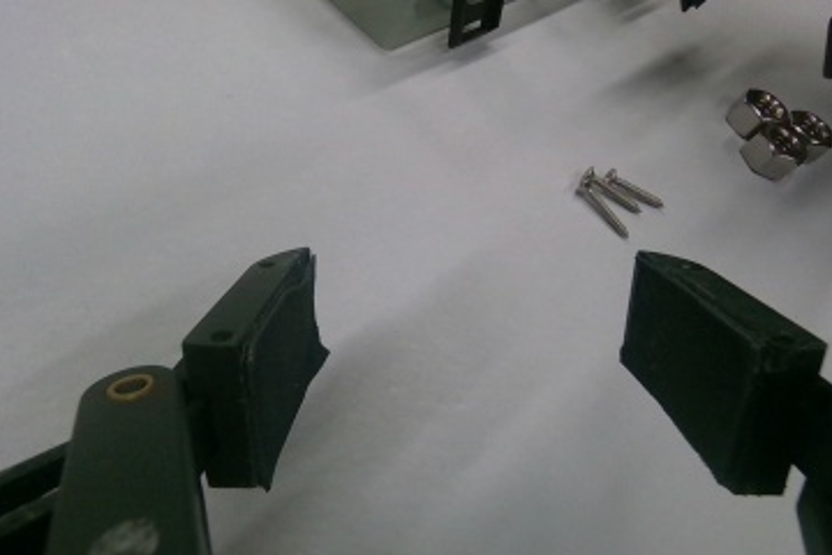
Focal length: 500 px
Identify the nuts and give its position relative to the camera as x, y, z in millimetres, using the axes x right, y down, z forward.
(151, -61, 209)
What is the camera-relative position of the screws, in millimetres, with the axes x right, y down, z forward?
(70, -29, 182)
